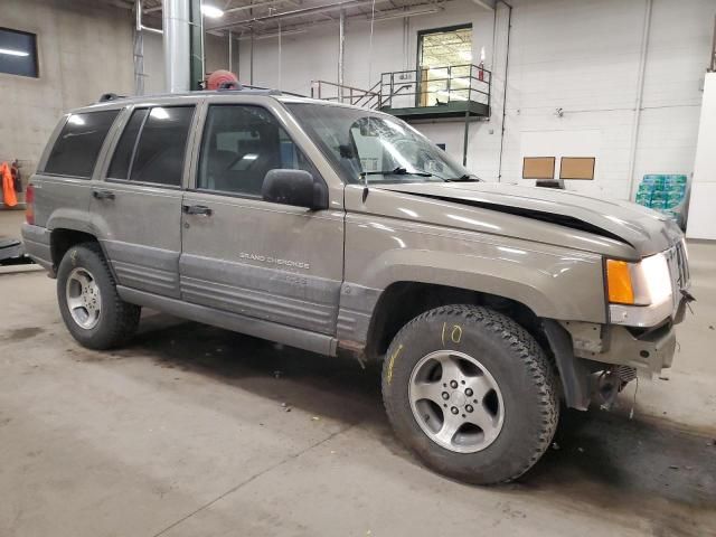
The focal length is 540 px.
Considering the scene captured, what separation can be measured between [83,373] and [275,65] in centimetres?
1995

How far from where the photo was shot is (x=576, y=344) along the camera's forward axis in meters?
2.27

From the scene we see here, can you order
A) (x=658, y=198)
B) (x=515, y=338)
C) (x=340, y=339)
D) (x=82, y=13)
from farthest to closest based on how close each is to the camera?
(x=82, y=13), (x=658, y=198), (x=340, y=339), (x=515, y=338)

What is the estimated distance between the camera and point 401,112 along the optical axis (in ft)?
57.3

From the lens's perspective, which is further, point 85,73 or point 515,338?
point 85,73

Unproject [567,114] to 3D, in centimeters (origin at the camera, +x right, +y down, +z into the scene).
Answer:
(600, -440, 1551)

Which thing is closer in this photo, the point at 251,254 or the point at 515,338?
the point at 515,338

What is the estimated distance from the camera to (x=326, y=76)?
2014cm

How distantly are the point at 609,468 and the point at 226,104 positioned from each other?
3.00 m

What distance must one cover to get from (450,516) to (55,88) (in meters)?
19.3

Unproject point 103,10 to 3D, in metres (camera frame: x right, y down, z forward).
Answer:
(-8.55, -8.66, 18.20)

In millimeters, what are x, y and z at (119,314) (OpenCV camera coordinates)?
(-1791, 348, 4062)

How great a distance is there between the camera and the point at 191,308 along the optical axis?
11.5ft

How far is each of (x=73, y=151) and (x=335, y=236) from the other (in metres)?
2.65

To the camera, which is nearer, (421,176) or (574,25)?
(421,176)

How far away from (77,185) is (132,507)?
269 cm

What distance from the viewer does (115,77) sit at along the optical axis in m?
18.7

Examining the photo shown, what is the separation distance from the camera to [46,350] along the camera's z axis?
4242mm

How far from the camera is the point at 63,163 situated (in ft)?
14.0

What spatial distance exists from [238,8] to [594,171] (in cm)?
1190

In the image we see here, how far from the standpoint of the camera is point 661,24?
46.1 feet

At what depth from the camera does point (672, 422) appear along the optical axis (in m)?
3.33

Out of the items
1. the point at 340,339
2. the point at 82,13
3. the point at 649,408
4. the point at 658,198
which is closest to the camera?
the point at 340,339
